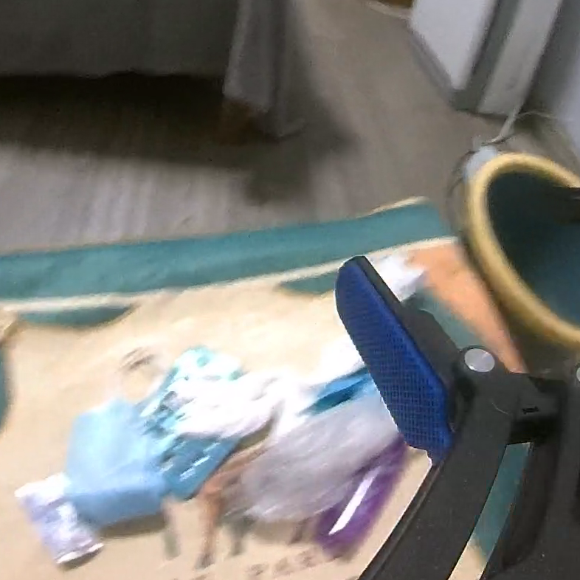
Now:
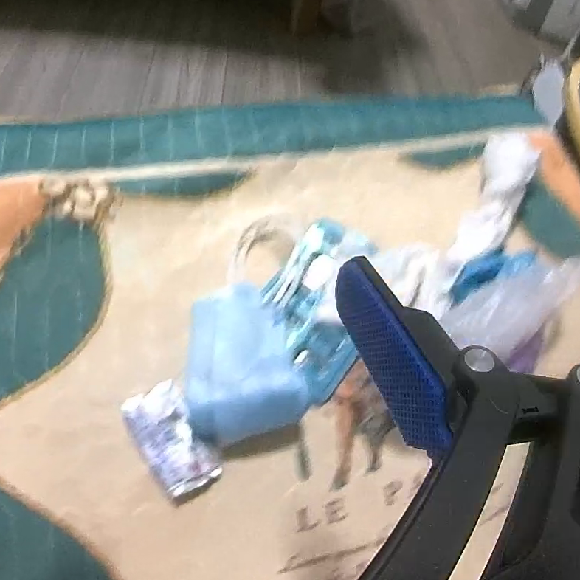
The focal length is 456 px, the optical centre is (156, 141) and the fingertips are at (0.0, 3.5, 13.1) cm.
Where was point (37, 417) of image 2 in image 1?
out of view
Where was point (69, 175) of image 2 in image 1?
out of view
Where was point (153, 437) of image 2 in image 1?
[43, 516]
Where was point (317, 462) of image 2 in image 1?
[183, 545]
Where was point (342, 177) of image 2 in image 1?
[218, 307]
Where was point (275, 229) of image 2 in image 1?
[151, 356]
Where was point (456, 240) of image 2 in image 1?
[318, 363]
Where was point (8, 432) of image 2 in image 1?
out of view
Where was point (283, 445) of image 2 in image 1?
[153, 530]
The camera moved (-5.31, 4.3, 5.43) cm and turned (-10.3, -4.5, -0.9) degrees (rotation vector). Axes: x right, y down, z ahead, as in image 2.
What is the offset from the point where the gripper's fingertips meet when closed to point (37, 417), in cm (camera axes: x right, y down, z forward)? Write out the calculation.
Match in image 1: out of view, so can't triangulate
Estimated depth ~ 19.9 cm
Right of the camera ~ -6.2 cm
Down from the camera ~ 14.3 cm
From the fingertips = (right, down, depth) - fingertips = (-6.2, 14.3, 19.9) - (0.0, 3.5, 13.1) = (-6.2, 10.8, 6.8) cm
Between the fingers? no
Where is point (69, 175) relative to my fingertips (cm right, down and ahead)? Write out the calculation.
Match in image 1: out of view, so can't triangulate
Estimated depth ~ 28.7 cm
Right of the camera = (x - centre x) * depth / focal length = (69 - 156) * 28.7 / 456 = -5.5 cm
Down from the camera = (y - centre y) * depth / focal length = (175 - 141) * 28.7 / 456 = 2.1 cm
From the fingertips = (right, down, depth) - fingertips = (-5.5, 2.1, 28.7) - (0.0, 3.5, 13.1) = (-5.5, -1.4, 15.6) cm
Between the fingers? no
